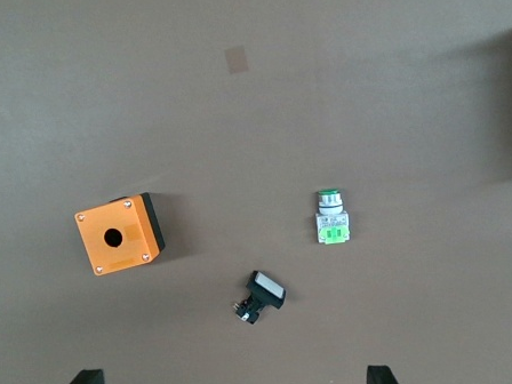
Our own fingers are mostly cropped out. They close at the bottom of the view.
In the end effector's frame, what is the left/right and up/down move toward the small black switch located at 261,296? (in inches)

0.1 in to the right; 2.9 in down

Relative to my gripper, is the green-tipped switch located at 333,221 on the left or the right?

right

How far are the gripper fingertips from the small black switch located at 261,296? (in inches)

14.8 in

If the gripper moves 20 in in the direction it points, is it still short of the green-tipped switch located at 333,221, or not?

no

